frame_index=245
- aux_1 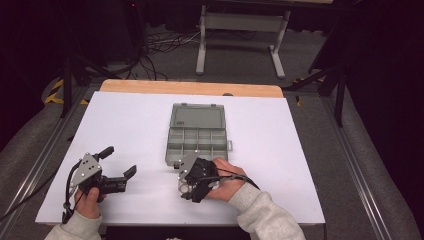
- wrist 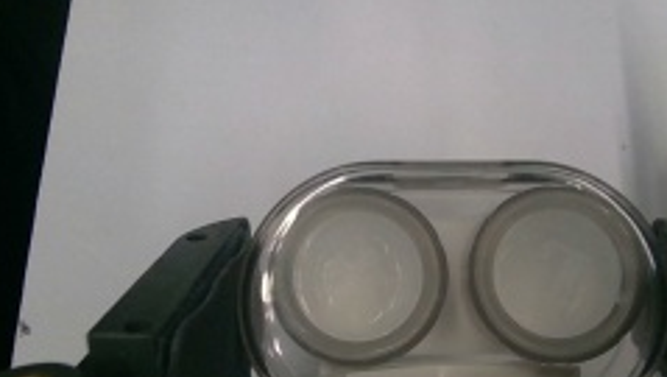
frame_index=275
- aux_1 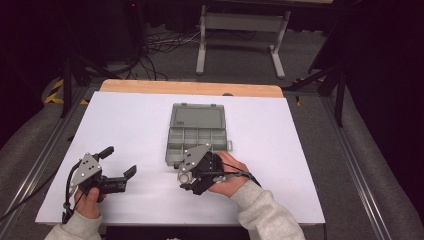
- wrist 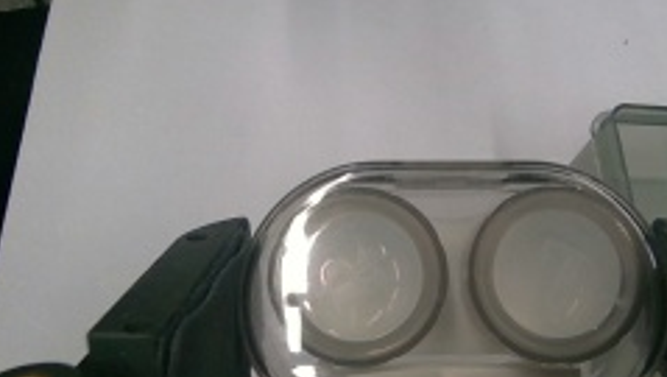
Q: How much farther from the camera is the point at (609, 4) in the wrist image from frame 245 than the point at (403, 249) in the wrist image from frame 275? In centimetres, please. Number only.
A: 9.3
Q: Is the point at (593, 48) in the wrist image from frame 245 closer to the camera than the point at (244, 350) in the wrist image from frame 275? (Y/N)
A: N.
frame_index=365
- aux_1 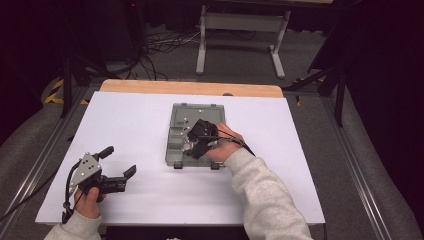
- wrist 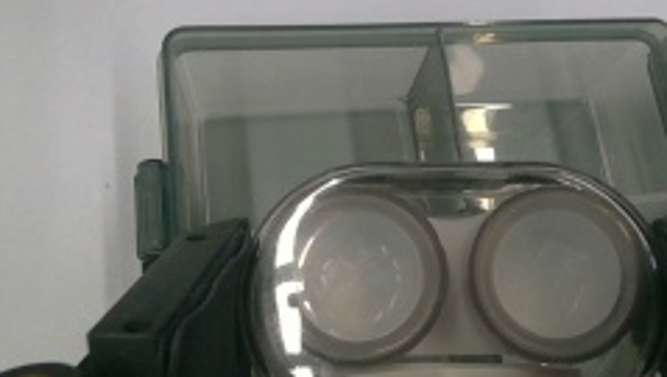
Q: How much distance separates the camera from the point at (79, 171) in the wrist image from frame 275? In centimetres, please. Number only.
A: 19.2
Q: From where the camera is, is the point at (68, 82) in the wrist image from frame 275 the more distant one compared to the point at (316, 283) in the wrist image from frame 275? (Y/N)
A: Y.
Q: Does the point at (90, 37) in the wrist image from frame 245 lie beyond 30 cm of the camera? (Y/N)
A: N.
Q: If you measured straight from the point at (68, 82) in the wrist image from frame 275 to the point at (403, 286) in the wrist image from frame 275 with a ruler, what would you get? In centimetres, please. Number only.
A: 16.6
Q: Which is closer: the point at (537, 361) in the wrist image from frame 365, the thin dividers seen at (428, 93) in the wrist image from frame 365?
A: point at (537, 361) in the wrist image from frame 365
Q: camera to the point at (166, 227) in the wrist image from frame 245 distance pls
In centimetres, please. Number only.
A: 15.3
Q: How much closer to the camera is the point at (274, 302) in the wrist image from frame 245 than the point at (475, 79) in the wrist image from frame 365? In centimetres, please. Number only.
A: 9.4
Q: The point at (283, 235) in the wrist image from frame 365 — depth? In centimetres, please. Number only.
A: 7.8
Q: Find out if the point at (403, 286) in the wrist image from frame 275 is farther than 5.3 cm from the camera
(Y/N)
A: Y.
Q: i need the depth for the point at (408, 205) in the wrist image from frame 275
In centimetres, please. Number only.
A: 7.7
